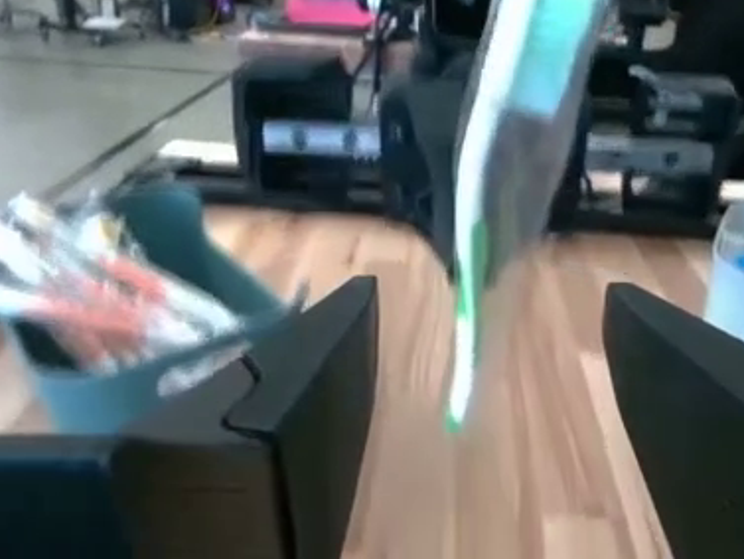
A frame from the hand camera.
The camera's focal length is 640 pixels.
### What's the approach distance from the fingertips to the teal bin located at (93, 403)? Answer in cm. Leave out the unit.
14.8

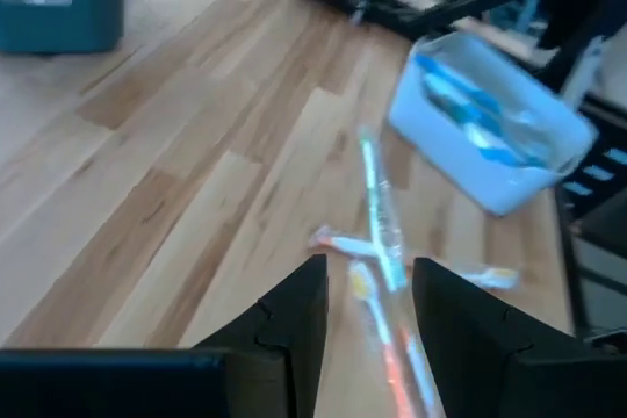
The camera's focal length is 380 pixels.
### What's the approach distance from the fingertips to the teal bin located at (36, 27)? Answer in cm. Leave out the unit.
25.4

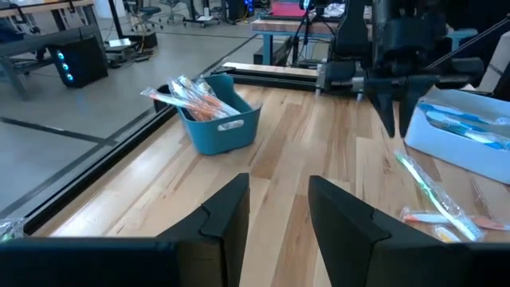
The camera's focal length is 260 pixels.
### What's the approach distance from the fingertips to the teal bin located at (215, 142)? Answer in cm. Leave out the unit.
33.8

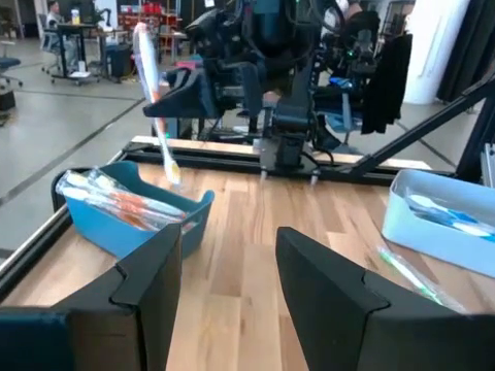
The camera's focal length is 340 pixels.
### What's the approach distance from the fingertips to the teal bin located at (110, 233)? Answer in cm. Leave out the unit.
29.6

